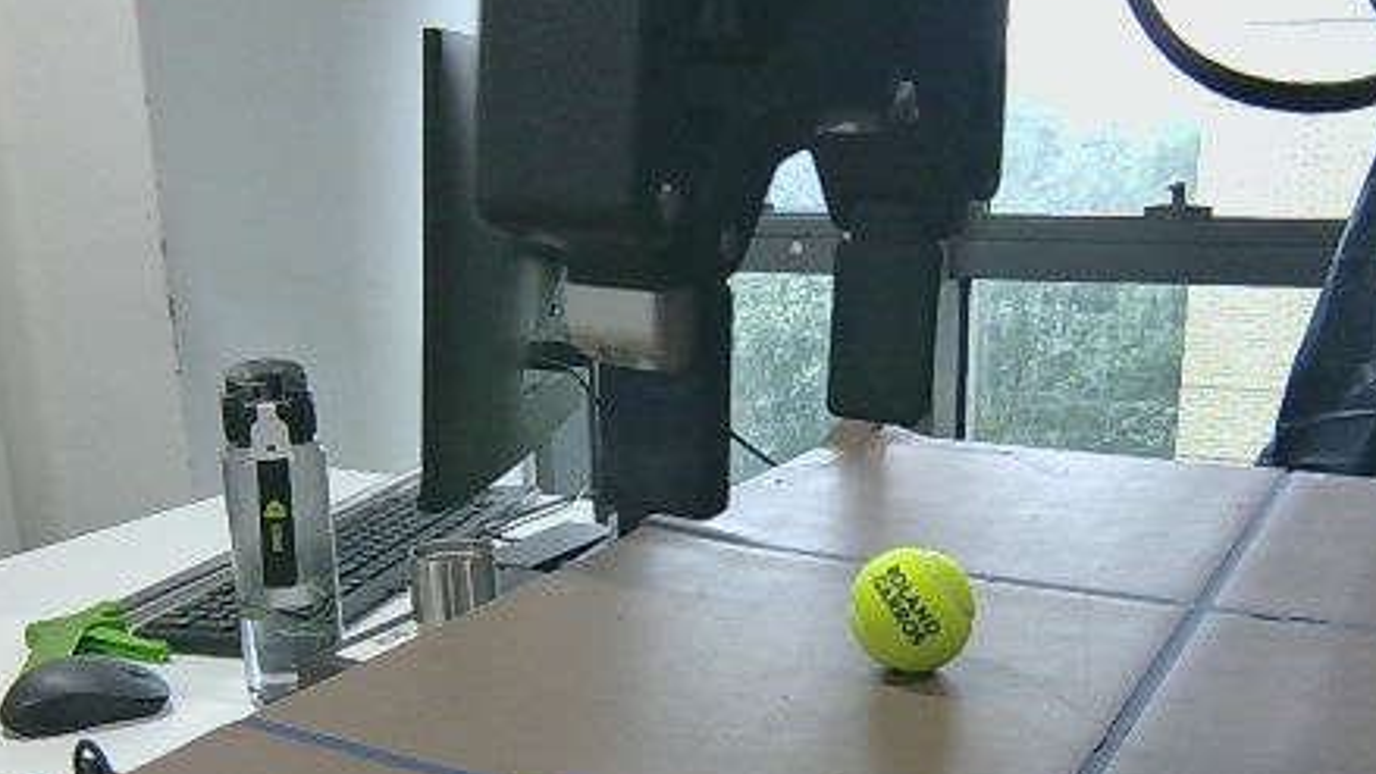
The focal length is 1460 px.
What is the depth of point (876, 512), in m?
1.126
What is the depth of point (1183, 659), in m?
0.807
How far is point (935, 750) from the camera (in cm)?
69.6
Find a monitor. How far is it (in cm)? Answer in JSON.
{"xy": [490, 412], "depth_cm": 107.6}
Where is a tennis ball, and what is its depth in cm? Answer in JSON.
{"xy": [910, 600], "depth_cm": 76.3}
